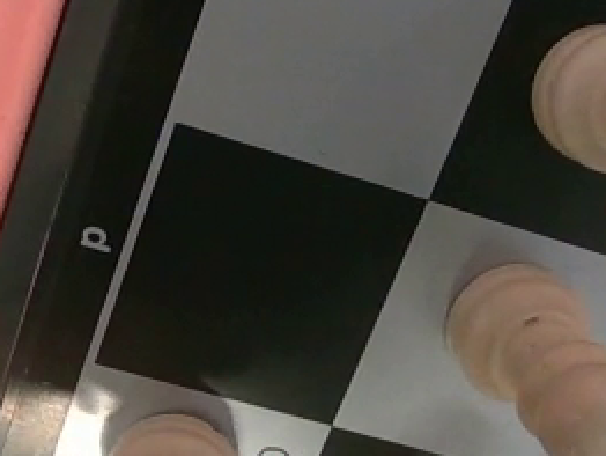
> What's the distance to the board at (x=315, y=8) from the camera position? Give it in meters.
0.101 meters
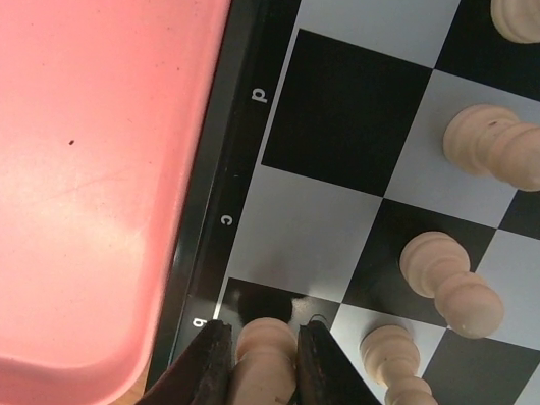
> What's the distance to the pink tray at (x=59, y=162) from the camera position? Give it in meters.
0.109 meters
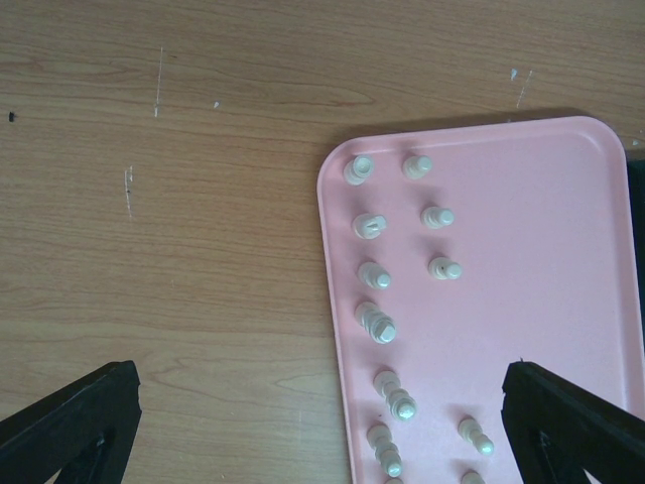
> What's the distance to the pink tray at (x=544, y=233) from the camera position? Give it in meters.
0.285 meters
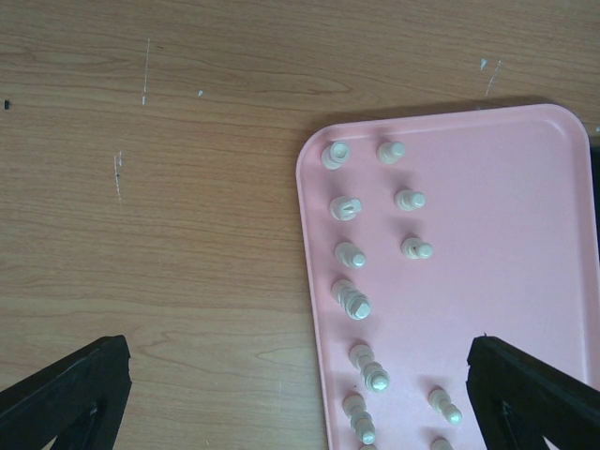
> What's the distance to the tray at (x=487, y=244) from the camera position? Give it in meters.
0.279 meters
